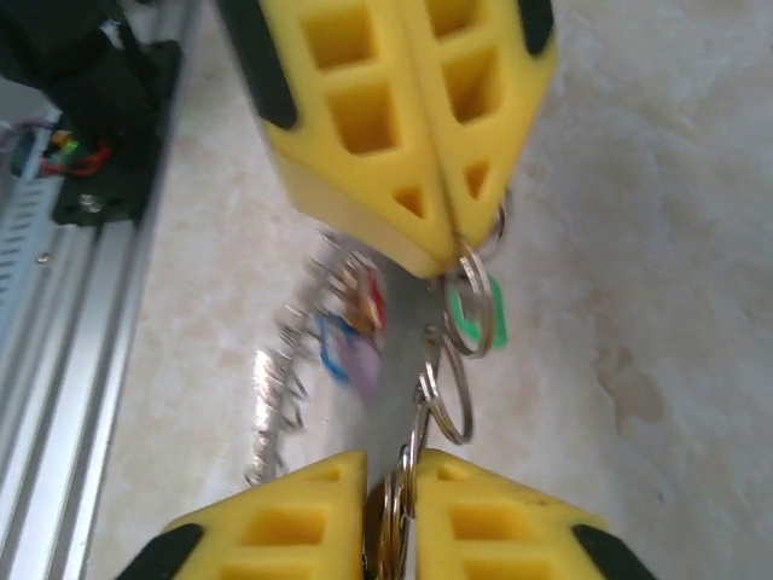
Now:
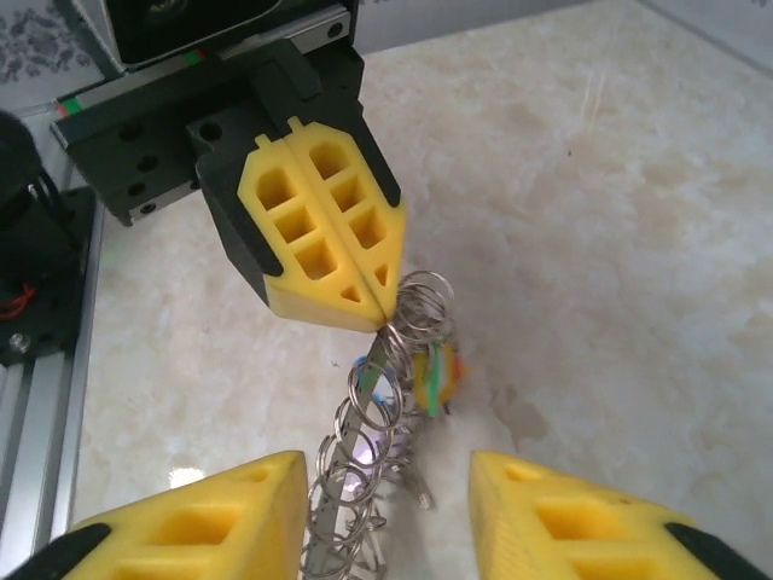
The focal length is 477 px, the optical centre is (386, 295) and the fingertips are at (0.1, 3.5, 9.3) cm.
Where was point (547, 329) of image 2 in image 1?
[691, 284]
